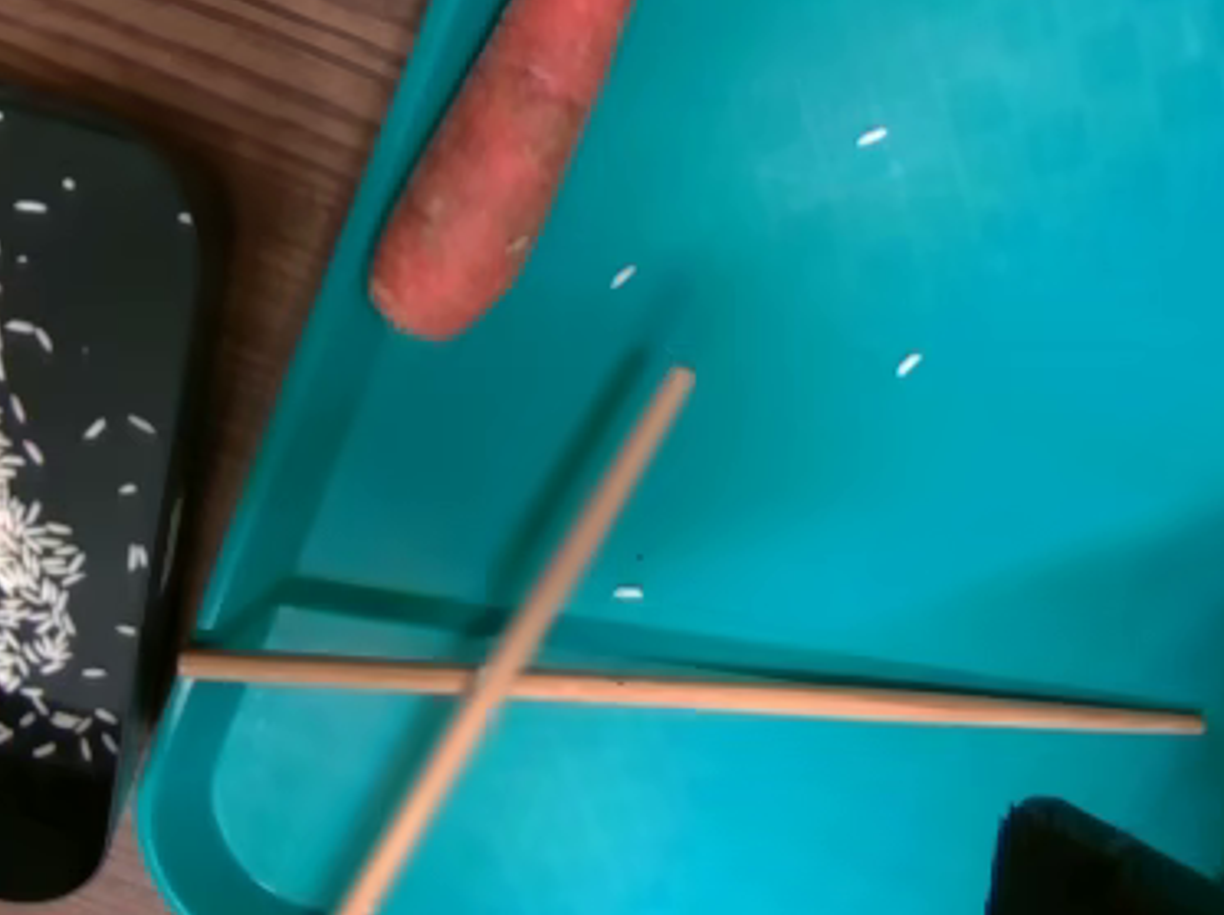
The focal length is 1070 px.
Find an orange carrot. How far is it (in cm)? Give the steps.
Location: (467, 218)
Endpoints: (477, 63), (583, 121)
Span in the image = √((583 - 477)² + (121 - 63)²) = 121 px
True span ≈ 2.3 cm
Depth = focal length · true span / span in the image = 1070 · 2.3 / 121 = 20.3 cm
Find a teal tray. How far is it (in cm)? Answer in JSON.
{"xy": [1176, 503], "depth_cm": 23.4}
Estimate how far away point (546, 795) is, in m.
0.275
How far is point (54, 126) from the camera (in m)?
0.232
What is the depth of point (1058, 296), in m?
0.222
